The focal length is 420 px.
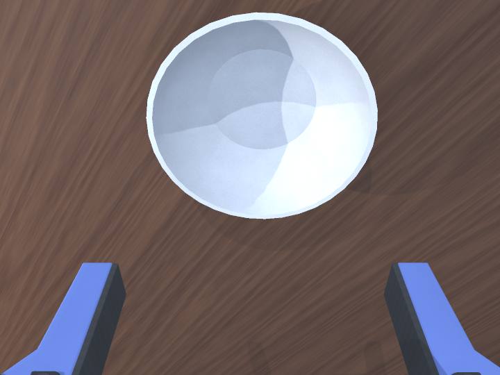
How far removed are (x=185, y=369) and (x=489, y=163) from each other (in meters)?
0.34

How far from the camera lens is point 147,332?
0.40m

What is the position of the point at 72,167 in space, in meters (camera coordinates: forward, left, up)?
(0.288, 0.121, 0.013)

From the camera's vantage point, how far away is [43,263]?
346 millimetres

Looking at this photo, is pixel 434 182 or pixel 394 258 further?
pixel 394 258

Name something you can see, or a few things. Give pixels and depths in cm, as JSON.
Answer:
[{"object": "bowl", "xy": [262, 115], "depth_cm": 25.4}]

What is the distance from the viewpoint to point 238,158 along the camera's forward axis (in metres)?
0.27

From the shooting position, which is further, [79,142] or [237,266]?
[237,266]

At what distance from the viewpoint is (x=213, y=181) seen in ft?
0.85

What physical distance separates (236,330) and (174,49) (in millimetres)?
276

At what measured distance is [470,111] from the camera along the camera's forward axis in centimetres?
25.2

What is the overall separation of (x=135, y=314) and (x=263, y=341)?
4.78 inches

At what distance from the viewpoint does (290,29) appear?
209 millimetres

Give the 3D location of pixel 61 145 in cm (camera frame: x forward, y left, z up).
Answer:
(27.8, 12.4, 2.8)

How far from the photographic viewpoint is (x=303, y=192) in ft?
0.84

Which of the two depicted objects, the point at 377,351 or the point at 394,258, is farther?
the point at 377,351

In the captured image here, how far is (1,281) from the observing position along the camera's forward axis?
0.36m

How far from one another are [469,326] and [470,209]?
0.452ft
